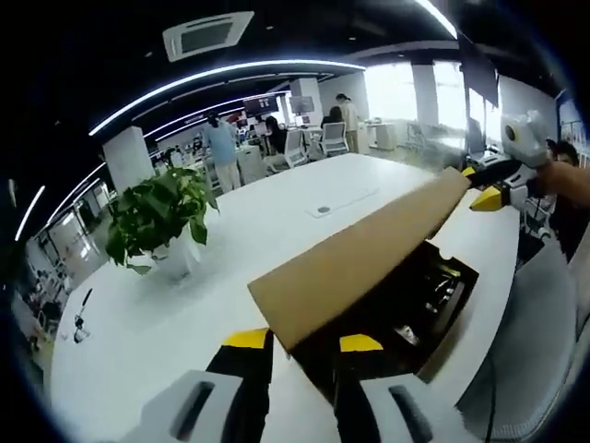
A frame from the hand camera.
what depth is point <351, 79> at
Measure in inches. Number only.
163.2

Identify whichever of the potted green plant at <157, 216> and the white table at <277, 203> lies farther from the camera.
white table

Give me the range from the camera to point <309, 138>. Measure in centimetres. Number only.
344.6

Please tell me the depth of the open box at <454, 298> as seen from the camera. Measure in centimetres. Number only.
22.3

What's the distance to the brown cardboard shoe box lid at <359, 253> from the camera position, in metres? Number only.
0.128

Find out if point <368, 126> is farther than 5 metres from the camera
no

